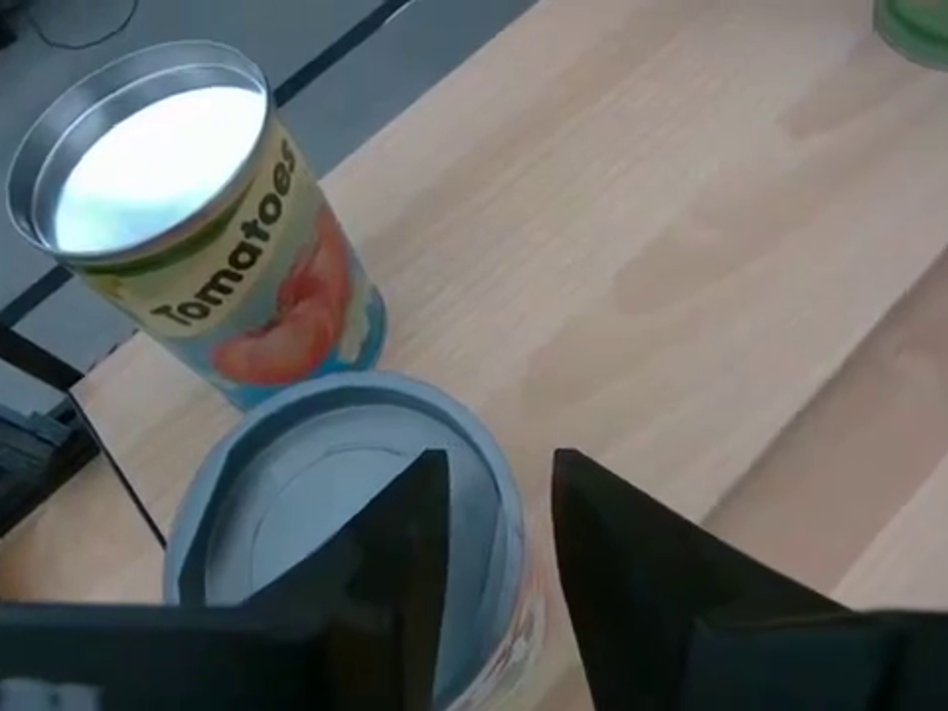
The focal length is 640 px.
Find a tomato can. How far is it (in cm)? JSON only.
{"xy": [206, 220], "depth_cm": 13.8}
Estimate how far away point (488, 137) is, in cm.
25.9
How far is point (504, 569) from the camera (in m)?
0.101
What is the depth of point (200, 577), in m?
0.113
